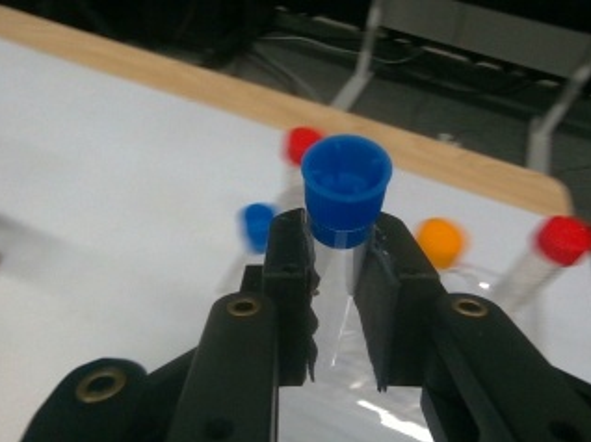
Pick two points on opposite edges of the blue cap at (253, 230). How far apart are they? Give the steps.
Actual size ≈ 1.9 cm
Opposite edges: (250, 245), (260, 204)
Apparent size = sqrt((260 - 250)^2 + (245 - 204)^2) = 42 px
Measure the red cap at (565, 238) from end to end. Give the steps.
Actual size ≈ 2.2 cm
Opposite edges: (547, 257), (583, 222)
Apparent size = sqrt((583 - 547)^2 + (257 - 222)^2) = 50 px
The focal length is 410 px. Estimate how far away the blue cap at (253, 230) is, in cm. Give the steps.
Depth = focal length * actual size / apparent size = 410 * 1.9 / 42 = 18.5 cm
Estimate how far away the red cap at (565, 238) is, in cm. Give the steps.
Depth = focal length * actual size / apparent size = 410 * 2.2 / 50 = 18.0 cm
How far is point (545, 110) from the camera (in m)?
1.707
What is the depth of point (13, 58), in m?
0.447
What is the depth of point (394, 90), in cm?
170.0
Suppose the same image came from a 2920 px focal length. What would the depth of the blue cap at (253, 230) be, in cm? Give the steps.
Depth = focal length * actual size / apparent size = 2920 * 1.9 / 42 = 132.1 cm
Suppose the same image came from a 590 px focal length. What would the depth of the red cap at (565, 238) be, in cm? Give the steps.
Depth = focal length * actual size / apparent size = 590 * 2.2 / 50 = 26.0 cm
